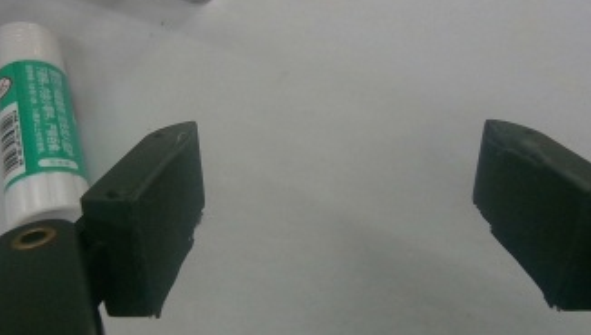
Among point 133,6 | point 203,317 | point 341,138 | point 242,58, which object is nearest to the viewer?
point 203,317

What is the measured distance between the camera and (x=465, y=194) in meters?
0.15

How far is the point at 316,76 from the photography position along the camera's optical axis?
0.18 metres

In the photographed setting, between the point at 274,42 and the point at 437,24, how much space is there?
0.269 feet

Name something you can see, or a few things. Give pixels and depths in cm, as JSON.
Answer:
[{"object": "green glue stick", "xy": [33, 129], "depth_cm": 14.1}]

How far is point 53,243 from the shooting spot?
67 millimetres

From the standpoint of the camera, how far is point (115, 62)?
189mm

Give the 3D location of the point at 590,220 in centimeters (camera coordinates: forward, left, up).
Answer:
(6.6, -5.1, -0.9)

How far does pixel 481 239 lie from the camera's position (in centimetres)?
13.9

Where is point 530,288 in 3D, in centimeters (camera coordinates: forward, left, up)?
(13.0, -7.9, -4.1)

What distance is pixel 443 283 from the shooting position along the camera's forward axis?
13.3cm

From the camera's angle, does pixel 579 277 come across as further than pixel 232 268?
No

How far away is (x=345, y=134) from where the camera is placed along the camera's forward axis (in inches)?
6.40

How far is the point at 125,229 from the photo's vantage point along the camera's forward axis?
0.07 meters

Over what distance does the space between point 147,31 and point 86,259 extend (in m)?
0.16

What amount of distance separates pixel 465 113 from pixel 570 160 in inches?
3.73

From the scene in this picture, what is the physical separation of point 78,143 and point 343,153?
0.10 meters

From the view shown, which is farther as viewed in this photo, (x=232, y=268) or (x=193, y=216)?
(x=232, y=268)
